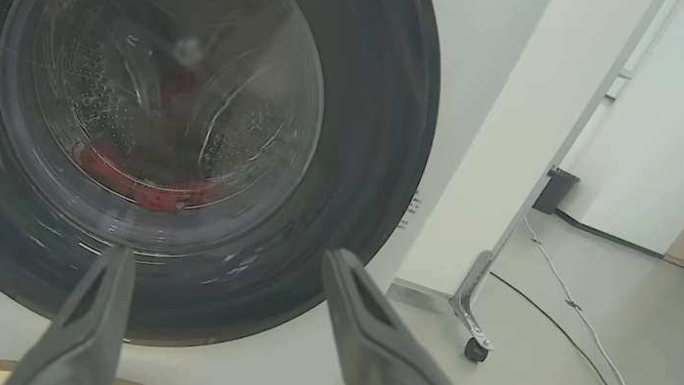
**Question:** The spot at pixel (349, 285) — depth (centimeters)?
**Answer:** Maybe 9.5 centimeters.

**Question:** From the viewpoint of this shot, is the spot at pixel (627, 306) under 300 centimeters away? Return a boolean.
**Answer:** true

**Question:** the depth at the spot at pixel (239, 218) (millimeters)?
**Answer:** Somewhere near 484 millimeters.

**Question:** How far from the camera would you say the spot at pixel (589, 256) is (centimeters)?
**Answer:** That's 265.6 centimeters.

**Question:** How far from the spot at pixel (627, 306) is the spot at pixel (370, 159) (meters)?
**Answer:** I'd say 2.112 meters.

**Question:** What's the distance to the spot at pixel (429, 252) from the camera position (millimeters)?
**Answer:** Roughly 1251 millimeters from the viewpoint.

